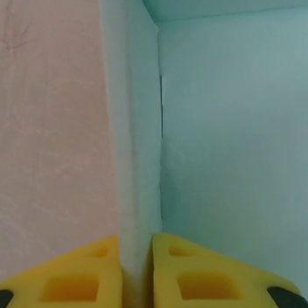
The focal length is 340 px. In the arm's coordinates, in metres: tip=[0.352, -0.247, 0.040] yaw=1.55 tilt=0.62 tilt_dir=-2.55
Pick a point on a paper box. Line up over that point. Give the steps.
Paper box: at (288, 157)
Going straight down, the gripper lands at: (162, 232)
Offset right in the picture ≈ 0.038 m
Offset up in the picture ≈ 0.026 m
Picture right, in the arm's axes = (cos(yaw), sin(yaw)) = (cos(1.55), sin(1.55)) = (0.021, 1.000)
Picture up, in the arm's axes = (-sin(yaw), cos(yaw)) = (-1.000, 0.021)
Move = offset right · picture right + offset up · picture up = 0.038 · (0.021, 1.000) + 0.026 · (-1.000, 0.021) = (-0.025, 0.039) m
Target = tip + move = (0.352, -0.247) + (-0.025, 0.039) = (0.327, -0.208) m
Distance to move = √((-0.025)² + 0.039²) = 0.046 m
Lined up before moving (within 0.02 m)? 0.046 ≥ 0.02, so no
